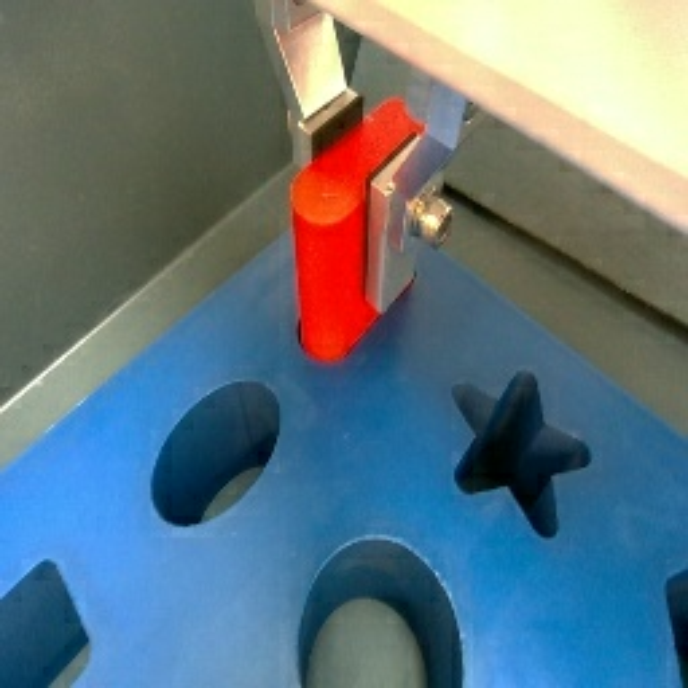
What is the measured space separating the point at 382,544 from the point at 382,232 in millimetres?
69

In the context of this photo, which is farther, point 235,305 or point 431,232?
point 235,305

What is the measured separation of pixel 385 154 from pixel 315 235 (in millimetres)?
30

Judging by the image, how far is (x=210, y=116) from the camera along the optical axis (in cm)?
24.1

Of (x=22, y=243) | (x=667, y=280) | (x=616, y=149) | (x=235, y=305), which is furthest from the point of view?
(x=667, y=280)

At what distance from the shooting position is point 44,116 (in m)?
0.18

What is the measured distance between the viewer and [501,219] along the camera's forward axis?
0.27 meters

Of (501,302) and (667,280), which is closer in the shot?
(501,302)

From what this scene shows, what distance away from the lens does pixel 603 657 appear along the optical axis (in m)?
0.11

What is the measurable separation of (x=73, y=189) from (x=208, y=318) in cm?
9.7

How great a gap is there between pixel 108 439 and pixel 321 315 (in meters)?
0.08

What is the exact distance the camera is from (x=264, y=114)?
268 millimetres

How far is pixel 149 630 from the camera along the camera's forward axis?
0.11 m

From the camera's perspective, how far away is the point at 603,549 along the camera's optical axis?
0.12m

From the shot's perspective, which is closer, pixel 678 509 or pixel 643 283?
pixel 678 509

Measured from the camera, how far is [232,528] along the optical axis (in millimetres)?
122

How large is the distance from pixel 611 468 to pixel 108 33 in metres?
0.24

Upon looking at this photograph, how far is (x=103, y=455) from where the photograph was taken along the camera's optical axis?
0.440 ft

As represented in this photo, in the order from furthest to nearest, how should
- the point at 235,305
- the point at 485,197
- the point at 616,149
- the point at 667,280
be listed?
the point at 485,197, the point at 667,280, the point at 235,305, the point at 616,149

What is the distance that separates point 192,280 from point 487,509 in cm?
18.2

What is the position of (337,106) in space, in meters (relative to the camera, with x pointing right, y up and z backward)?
(0.000, 0.054, -0.127)

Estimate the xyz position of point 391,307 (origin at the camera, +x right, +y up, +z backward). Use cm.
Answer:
(2.2, 1.1, -16.7)

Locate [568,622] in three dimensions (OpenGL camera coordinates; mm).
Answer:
(63, -56, -112)
